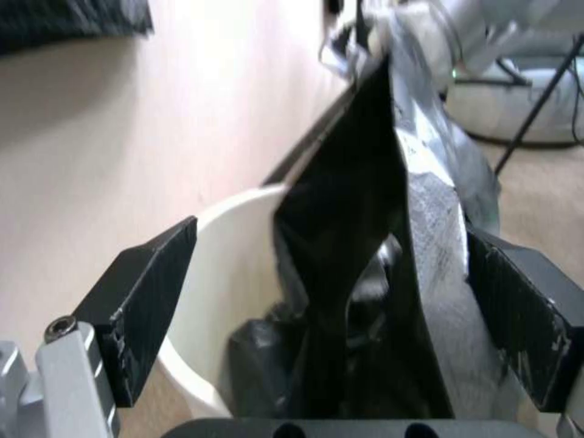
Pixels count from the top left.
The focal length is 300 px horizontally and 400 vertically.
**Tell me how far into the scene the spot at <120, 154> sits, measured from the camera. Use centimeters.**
approx. 45.4 centimeters

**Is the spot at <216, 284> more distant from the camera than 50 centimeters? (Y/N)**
N

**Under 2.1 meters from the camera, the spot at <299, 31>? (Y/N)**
Y

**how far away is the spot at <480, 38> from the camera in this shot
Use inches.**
approx. 12.1 inches

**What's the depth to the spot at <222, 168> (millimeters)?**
approx. 726 millimeters

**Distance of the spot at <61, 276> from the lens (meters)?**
approx. 0.385 meters

